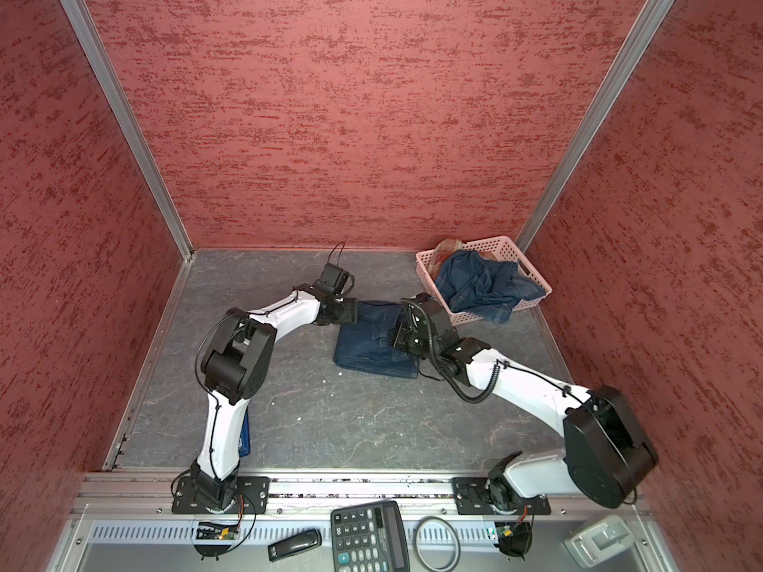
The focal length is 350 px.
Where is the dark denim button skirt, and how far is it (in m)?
(365, 343), 0.909 m
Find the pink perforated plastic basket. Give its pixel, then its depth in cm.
(500, 249), 121.1 cm
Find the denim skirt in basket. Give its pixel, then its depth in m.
(469, 281), 1.040 m
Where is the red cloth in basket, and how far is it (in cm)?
(447, 246), 111.0 cm
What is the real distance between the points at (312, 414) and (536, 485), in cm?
49.2
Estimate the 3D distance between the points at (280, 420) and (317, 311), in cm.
32.6
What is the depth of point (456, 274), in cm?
105.3
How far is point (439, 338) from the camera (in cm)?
66.9
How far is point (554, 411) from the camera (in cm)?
48.9
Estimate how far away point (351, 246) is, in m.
1.27
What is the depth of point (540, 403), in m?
0.51
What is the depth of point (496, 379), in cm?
53.2
